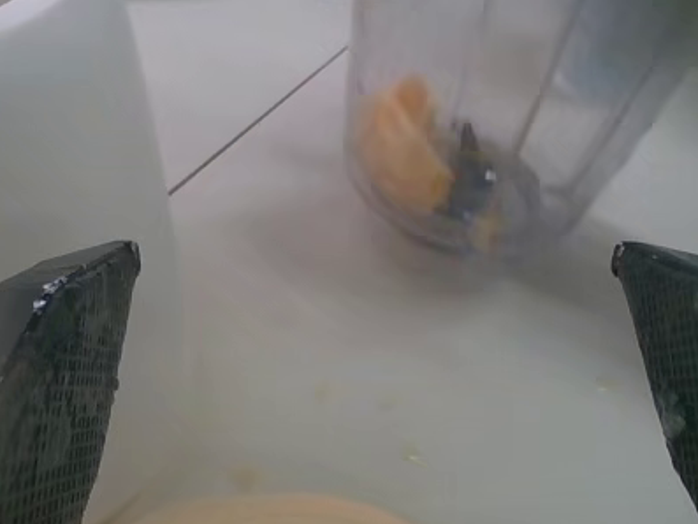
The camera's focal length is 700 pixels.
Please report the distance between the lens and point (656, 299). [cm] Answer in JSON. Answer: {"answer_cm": 9.2}
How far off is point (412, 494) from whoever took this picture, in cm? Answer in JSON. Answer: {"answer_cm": 22.8}
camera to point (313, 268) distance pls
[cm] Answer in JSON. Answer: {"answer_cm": 29.3}
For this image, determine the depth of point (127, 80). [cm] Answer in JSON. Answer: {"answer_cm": 15.1}
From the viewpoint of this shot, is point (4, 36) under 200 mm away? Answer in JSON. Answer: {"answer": true}
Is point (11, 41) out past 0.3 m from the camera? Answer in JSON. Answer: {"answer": false}
